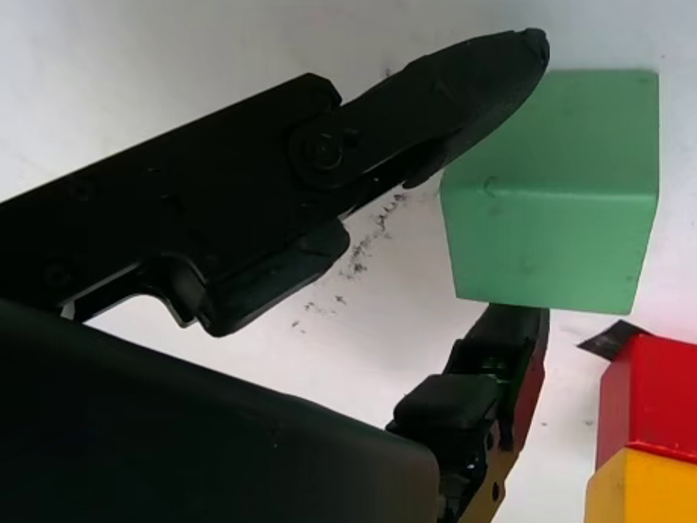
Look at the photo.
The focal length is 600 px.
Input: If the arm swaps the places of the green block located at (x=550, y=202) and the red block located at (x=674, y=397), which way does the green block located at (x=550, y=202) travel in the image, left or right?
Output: right
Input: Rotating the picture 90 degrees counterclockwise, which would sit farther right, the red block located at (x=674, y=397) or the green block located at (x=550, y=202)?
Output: the red block
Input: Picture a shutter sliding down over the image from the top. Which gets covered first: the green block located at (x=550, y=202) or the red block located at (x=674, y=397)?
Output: the green block
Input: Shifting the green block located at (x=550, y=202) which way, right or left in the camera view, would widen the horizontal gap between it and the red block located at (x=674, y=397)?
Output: left
